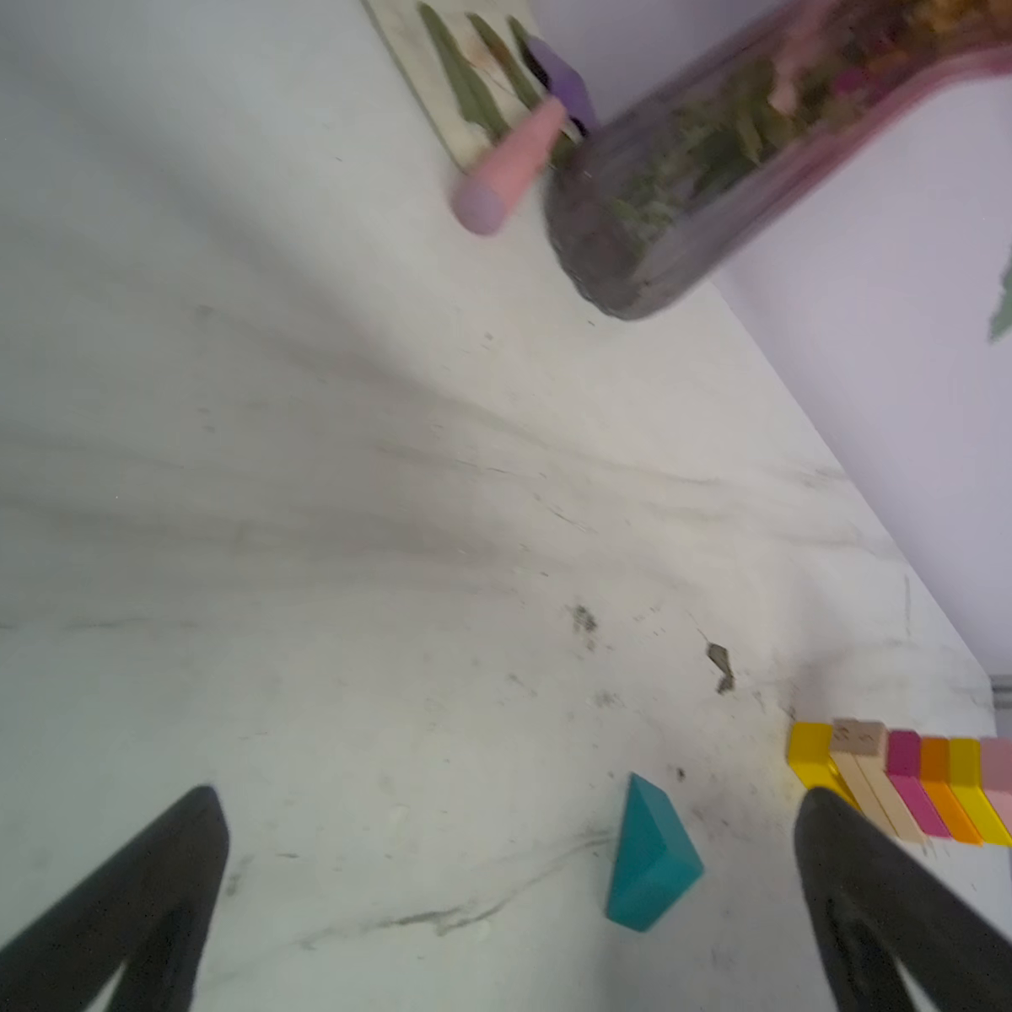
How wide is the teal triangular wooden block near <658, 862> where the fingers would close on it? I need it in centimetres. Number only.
3.8

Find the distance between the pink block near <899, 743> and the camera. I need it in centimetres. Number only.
34.1

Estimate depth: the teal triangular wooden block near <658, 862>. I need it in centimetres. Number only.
24.8

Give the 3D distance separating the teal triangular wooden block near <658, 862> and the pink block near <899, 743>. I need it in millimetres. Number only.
192

